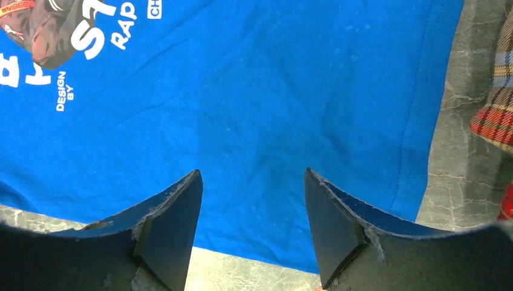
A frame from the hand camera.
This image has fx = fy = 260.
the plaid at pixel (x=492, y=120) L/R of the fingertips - right
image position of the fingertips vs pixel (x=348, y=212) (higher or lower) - higher
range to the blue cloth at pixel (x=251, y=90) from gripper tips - 8.3 centimetres
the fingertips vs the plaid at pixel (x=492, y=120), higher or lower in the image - lower
